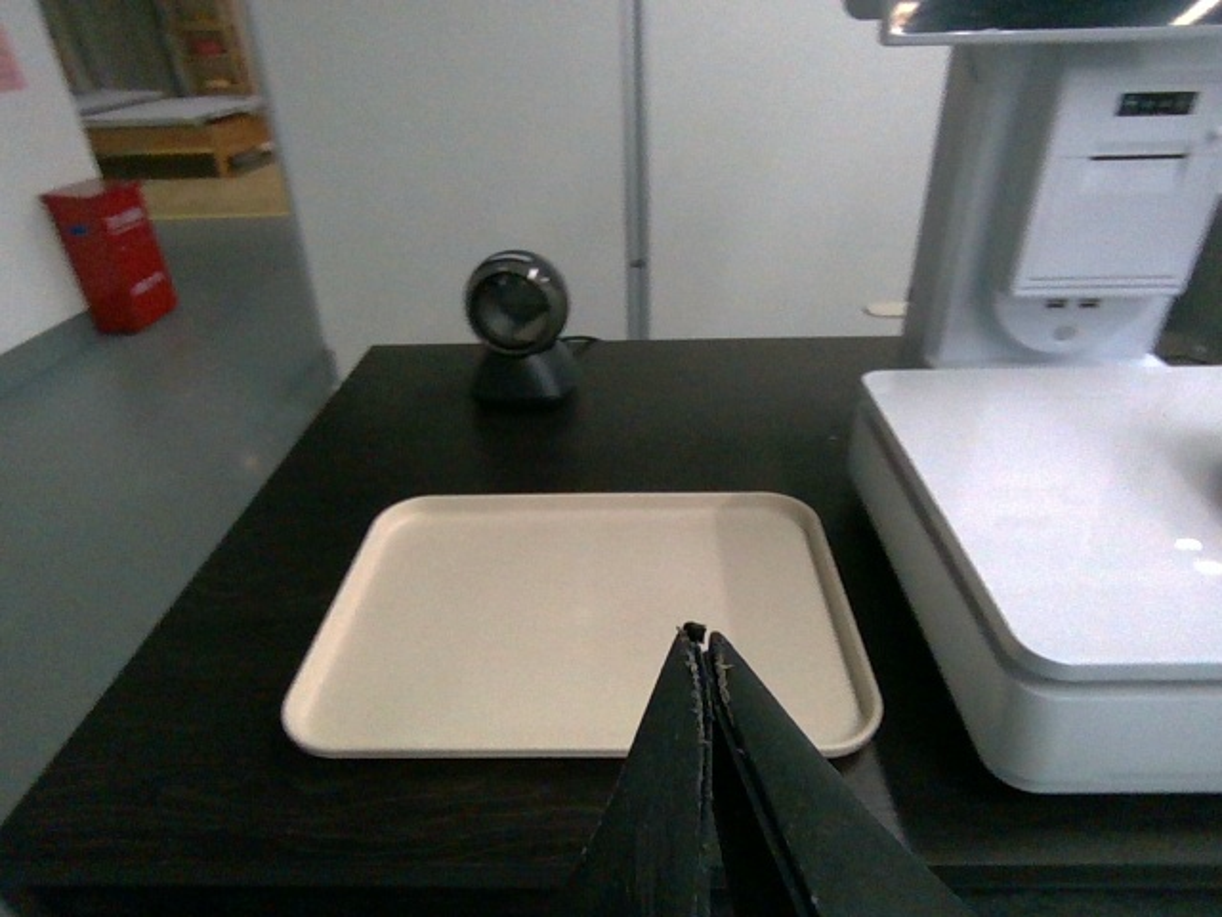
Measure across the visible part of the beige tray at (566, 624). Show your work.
Real size ≈ 30.0 cm
Endpoints: (323, 624), (854, 624)
Apparent size = 854 - 323 = 531 px
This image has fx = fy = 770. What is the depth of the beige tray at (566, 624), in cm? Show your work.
Depth = focal length · real size / apparent size = 770 · 30.0 / 531 = 43.5 cm
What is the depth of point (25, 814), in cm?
35.4
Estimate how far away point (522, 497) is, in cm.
55.0
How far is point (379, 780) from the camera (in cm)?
36.5
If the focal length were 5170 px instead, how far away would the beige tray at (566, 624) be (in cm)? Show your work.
Depth = focal length · real size / apparent size = 5170 · 30.0 / 531 = 292.1 cm
